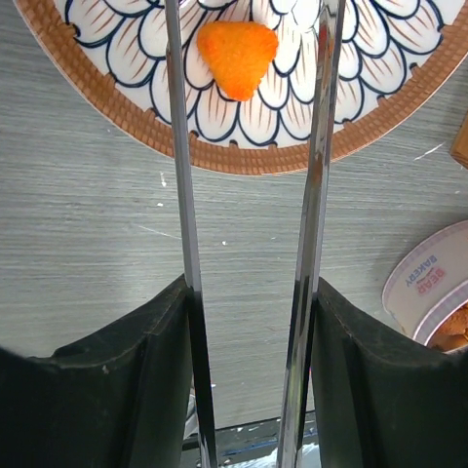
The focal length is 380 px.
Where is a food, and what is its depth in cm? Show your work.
Position in the image: (238, 51)
Opposite edges: (197, 35), (265, 72)
Span in pixels = √((265 - 197)² + (72 - 35)²) = 77 px
True span ≈ 3.3 cm
Depth = focal length · true span / span in pixels = 380 · 3.3 / 77 = 16.3 cm
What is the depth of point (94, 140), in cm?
19.4
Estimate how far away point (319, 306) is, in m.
0.113
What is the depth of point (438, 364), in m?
0.044
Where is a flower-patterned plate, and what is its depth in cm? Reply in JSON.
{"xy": [403, 48], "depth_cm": 19.2}
